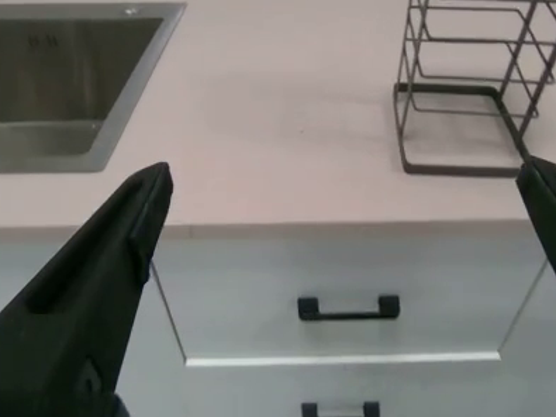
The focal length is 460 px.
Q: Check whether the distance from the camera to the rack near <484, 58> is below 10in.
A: No.
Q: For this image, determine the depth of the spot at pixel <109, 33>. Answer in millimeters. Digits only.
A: 700
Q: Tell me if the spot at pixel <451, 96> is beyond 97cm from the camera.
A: No.
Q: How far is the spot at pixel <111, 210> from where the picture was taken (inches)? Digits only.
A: 4.3
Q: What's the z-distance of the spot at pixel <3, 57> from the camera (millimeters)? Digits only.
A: 729
